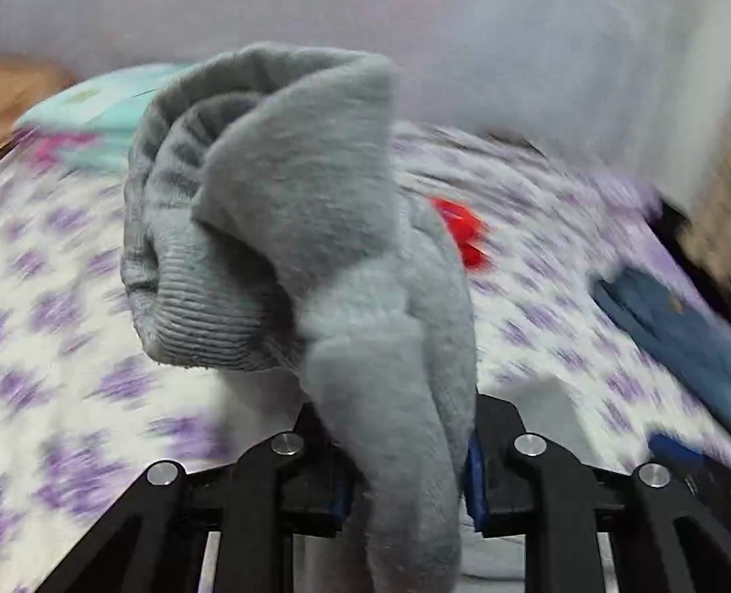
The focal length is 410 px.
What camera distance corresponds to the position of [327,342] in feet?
0.241

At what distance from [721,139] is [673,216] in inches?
11.43

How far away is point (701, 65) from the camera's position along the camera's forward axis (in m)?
0.768

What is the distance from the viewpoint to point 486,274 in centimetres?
57.0

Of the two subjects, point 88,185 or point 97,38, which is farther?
point 97,38

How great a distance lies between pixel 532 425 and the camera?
0.272 m

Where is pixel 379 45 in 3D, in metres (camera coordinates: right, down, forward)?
(0.021, -0.562, 0.805)

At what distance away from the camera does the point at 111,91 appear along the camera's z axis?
546 mm

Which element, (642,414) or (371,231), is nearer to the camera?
(371,231)

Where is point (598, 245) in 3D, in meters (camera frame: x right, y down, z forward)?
(0.543, -0.113, 0.848)

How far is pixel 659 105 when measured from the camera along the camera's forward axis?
0.913m

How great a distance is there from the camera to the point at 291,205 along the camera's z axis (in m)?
0.076

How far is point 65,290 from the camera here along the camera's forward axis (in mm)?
315

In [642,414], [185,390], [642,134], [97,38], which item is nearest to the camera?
[185,390]

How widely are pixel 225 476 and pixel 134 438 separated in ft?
0.654

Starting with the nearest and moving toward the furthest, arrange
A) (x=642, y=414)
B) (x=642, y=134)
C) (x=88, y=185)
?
(x=642, y=414) → (x=88, y=185) → (x=642, y=134)

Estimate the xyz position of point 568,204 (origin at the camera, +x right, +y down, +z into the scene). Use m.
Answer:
(0.486, -0.219, 0.887)

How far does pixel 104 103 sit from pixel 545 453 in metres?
0.711

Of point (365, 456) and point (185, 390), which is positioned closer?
point (365, 456)

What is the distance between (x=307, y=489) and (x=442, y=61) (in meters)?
0.958

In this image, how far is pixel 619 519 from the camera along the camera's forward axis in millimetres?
63

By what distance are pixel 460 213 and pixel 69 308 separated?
20.58 inches

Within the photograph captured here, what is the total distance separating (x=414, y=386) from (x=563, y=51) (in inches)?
41.92
